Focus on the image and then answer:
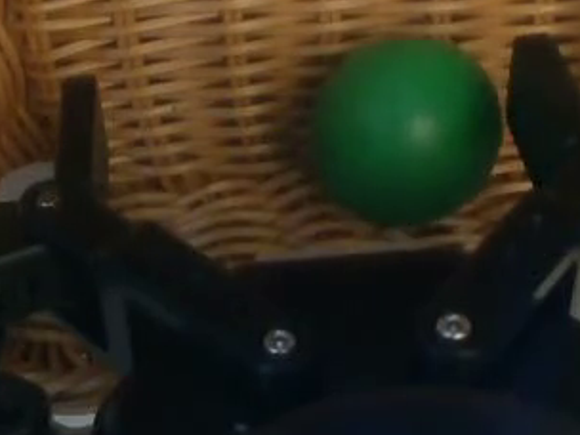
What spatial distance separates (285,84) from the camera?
28.5cm

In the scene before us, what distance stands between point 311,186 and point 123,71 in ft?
0.182

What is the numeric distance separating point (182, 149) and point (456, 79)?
0.236 ft

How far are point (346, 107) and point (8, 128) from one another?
8.0cm

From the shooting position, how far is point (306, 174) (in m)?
0.295

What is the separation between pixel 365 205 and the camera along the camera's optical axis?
0.875 feet

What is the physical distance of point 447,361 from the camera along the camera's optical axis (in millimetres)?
133

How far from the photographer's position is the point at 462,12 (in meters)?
0.283

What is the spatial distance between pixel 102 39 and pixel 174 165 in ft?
0.122

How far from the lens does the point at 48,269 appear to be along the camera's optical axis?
0.569 ft

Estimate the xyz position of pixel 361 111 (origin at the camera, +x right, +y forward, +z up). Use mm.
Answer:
(15, 256, 23)

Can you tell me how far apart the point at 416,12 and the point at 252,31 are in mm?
39

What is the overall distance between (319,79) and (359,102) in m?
0.031

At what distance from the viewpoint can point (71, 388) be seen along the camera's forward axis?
26.6cm

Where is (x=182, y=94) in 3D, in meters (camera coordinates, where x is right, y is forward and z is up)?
(-0.026, 0.284, 0.030)

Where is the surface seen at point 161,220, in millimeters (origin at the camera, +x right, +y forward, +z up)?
(-32, 289, -1)

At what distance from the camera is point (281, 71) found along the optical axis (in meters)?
0.283

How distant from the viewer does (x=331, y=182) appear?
0.269 meters
